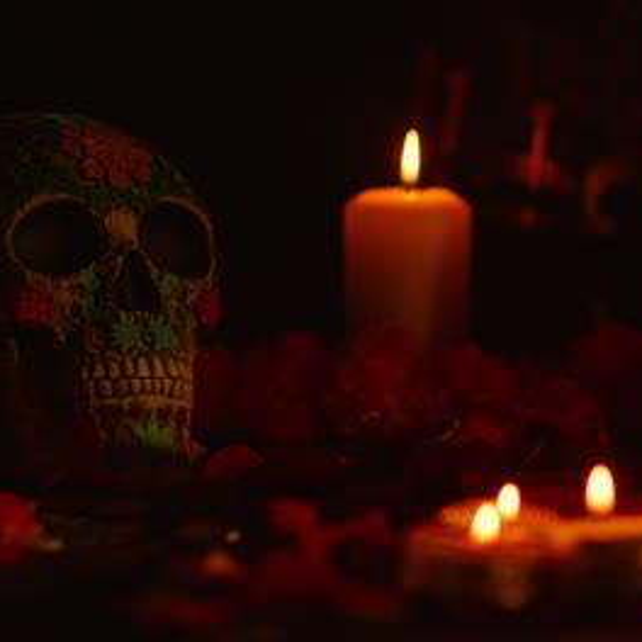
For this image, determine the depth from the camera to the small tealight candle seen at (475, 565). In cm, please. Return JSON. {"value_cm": 71.8}
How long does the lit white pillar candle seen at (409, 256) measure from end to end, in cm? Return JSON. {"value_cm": 8.1}
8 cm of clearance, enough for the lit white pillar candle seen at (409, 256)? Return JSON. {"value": true}
